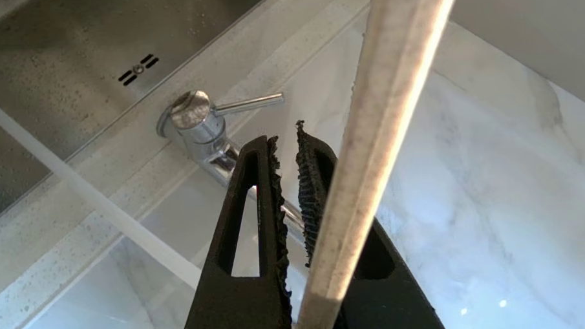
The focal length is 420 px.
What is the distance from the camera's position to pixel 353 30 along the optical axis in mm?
646

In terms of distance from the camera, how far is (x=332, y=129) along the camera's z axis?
0.565 meters

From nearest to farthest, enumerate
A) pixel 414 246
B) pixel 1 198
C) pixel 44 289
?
1. pixel 1 198
2. pixel 44 289
3. pixel 414 246

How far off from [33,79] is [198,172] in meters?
0.212

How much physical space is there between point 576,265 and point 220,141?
0.450 m

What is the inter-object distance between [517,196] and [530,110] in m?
0.140

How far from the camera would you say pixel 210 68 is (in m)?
0.483

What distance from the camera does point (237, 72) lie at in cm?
54.5

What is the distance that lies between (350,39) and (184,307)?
1.458ft

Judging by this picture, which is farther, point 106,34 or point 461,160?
point 461,160

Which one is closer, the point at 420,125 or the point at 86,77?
the point at 86,77

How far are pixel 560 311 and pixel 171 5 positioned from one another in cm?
57.7

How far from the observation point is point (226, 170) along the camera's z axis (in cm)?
44.8

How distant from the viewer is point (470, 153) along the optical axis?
0.580 metres

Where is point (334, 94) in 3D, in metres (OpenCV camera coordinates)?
(0.055, -0.097, 0.590)

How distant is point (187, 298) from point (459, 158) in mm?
393

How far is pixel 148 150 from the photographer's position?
0.476 meters

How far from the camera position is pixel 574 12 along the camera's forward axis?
22.46 inches

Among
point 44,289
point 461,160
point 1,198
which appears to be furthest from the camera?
point 461,160

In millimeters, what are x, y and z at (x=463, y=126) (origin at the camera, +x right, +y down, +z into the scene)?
(231, -52, 597)

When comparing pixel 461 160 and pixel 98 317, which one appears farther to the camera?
pixel 461 160

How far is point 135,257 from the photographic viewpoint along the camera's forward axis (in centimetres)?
46.3

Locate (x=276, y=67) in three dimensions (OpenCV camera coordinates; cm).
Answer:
(-2.5, -13.7, 58.9)
